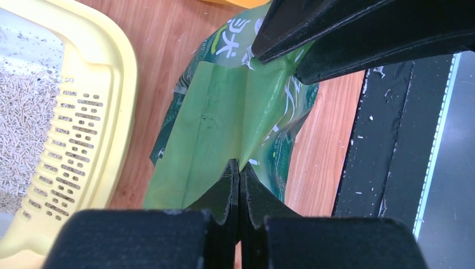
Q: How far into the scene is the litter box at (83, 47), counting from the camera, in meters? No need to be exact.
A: The depth is 0.21 meters.
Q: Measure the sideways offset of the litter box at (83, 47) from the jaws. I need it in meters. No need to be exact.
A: Roughly 0.14 meters to the left for the litter box at (83, 47).
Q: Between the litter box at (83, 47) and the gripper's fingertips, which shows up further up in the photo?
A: The litter box at (83, 47) is further up in the photo.
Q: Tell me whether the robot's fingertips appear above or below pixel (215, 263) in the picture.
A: The robot's fingertips appear above pixel (215, 263) in the picture.
